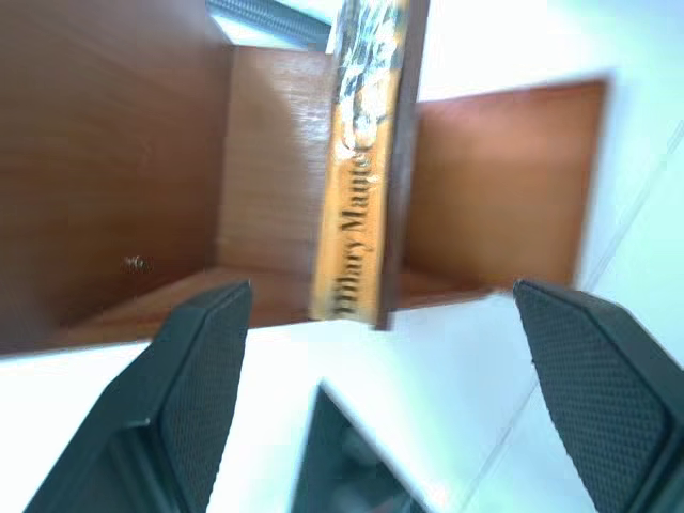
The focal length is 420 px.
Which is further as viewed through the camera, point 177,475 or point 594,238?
point 594,238

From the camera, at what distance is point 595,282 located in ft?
1.144

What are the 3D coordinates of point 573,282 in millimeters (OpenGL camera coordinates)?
(199, -21, -360)

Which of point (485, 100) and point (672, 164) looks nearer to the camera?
point (672, 164)

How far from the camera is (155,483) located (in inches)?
2.41

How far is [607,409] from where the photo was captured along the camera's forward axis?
2.81 inches

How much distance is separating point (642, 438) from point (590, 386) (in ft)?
0.046

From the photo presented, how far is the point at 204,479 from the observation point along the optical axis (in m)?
0.073

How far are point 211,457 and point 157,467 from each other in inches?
0.65

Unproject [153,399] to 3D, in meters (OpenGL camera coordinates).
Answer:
(-0.027, -0.020, -0.060)

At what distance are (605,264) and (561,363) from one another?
1.005 feet

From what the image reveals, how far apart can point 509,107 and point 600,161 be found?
98 millimetres

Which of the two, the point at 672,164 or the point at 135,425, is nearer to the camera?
the point at 135,425

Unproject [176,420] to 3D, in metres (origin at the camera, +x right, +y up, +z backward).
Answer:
(-0.025, -0.024, -0.063)

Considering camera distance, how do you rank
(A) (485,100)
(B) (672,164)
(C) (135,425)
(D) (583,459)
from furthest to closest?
(A) (485,100) → (B) (672,164) → (D) (583,459) → (C) (135,425)

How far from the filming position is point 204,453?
73 millimetres

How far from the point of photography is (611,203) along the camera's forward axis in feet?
1.085

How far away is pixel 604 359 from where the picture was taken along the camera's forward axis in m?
0.071

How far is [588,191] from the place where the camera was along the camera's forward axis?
343mm

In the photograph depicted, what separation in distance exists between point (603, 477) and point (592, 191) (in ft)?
1.066

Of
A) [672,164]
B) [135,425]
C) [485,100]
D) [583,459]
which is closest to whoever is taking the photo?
[135,425]

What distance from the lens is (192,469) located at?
0.224 ft

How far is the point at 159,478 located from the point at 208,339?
23 millimetres
